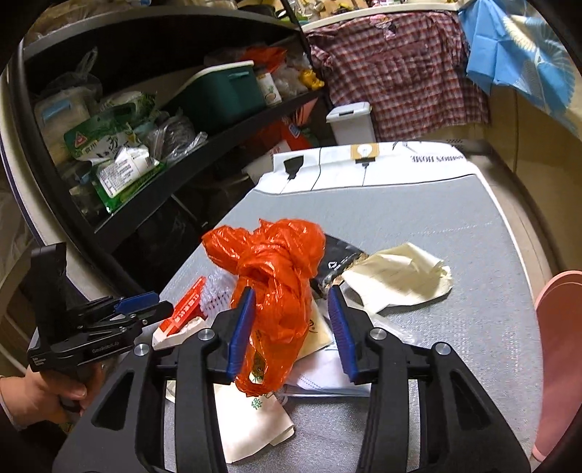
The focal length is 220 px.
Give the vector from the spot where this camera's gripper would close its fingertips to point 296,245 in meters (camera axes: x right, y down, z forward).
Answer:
(0.002, -0.032, 0.020)

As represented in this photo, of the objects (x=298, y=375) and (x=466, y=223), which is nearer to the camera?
(x=298, y=375)

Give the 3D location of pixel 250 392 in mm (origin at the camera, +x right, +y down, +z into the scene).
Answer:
(-26, 96, 115)

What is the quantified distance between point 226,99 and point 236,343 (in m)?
0.553

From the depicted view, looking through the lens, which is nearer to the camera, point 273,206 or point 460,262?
point 460,262

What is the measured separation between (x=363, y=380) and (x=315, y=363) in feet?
0.321

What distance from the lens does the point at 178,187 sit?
0.336 m

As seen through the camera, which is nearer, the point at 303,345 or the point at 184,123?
the point at 303,345

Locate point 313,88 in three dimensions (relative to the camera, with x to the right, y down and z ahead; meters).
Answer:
(0.108, -0.735, 0.914)

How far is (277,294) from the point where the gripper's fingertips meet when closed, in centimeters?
1.0

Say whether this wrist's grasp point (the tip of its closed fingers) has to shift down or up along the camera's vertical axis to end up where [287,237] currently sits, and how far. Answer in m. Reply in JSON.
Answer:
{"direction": "up", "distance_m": 0.038}

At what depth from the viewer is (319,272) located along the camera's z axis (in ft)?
0.786

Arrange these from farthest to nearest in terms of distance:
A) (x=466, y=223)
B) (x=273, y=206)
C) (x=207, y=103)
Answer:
1. (x=207, y=103)
2. (x=273, y=206)
3. (x=466, y=223)

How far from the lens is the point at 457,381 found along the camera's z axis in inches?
1.86

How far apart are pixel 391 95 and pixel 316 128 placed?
429mm

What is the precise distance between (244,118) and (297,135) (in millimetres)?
346

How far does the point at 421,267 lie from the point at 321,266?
0.374 ft

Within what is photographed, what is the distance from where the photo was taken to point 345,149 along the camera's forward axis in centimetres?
42.6

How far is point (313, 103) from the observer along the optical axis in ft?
2.815

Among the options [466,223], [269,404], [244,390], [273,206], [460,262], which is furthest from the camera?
[273,206]

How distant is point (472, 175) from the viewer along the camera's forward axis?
25.4 centimetres

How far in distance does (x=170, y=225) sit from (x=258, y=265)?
0.439m

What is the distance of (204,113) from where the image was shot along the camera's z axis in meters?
0.460

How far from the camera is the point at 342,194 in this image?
0.358 meters

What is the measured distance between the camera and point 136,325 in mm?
155

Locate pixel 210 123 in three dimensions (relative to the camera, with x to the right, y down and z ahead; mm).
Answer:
(-199, -286, 478)

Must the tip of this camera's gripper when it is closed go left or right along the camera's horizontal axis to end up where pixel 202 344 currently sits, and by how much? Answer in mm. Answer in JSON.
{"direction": "left", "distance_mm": 33}
